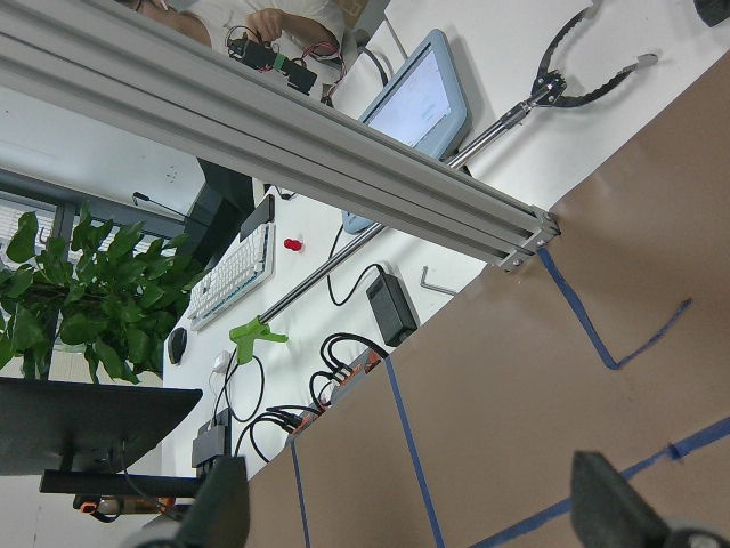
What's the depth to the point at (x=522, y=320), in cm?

50.9

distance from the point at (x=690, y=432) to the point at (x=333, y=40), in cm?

121.0

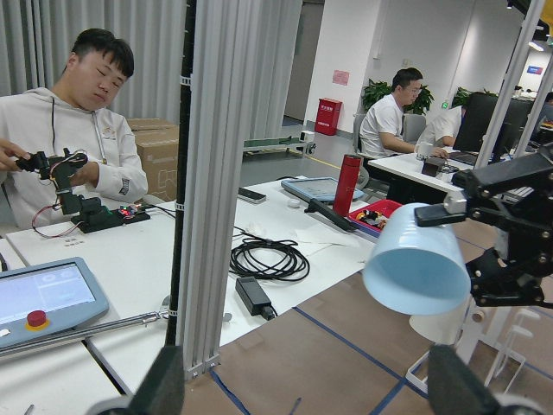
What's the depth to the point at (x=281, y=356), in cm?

65.8

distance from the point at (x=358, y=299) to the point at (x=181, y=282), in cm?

45.2

